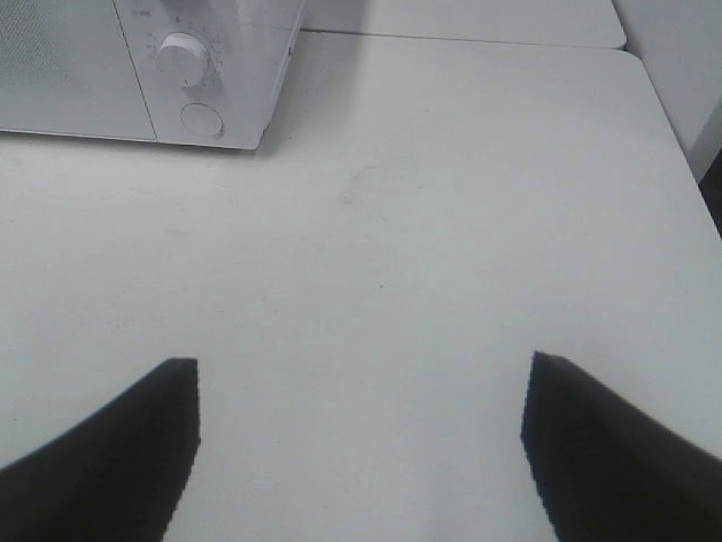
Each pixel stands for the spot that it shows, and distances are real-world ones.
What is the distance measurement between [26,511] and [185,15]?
427 millimetres

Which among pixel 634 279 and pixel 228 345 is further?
pixel 634 279

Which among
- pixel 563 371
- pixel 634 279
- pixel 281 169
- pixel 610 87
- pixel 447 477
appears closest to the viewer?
pixel 563 371

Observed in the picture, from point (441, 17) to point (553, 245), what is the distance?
37.5 cm

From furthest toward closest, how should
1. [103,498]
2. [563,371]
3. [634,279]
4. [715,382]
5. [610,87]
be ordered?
[610,87] > [634,279] > [715,382] > [563,371] > [103,498]

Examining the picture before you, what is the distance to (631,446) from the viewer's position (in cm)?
8.3

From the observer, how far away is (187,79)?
1.467 feet

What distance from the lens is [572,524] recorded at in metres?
0.102

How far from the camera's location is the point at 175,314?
0.428m

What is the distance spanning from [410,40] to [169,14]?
1.082 feet

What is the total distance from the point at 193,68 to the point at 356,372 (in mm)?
262

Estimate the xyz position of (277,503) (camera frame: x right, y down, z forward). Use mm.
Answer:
(-50, 137, 347)

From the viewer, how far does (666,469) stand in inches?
3.04

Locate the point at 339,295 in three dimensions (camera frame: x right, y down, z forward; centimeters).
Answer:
(-1.7, 1.9, 44.1)

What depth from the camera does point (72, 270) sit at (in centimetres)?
45.2

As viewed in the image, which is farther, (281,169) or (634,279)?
(281,169)

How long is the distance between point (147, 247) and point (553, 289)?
0.326 meters

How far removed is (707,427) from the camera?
0.383 metres

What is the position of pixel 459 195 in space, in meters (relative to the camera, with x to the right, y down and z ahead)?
(0.089, -0.068, 0.512)

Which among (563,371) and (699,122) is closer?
(563,371)

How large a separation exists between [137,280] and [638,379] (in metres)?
0.374

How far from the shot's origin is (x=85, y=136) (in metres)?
0.528

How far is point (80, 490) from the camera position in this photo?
0.239 feet
